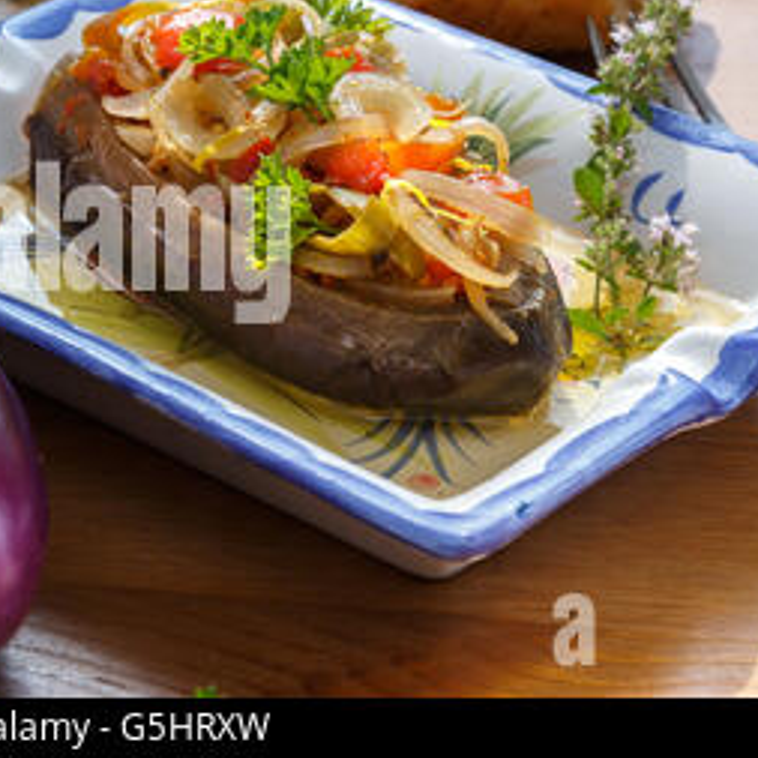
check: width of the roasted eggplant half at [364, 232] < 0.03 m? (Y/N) N
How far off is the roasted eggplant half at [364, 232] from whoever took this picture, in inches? 22.3 in
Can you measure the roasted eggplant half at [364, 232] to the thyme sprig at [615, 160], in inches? 3.3 in
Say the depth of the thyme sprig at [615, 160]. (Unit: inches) 24.2 in
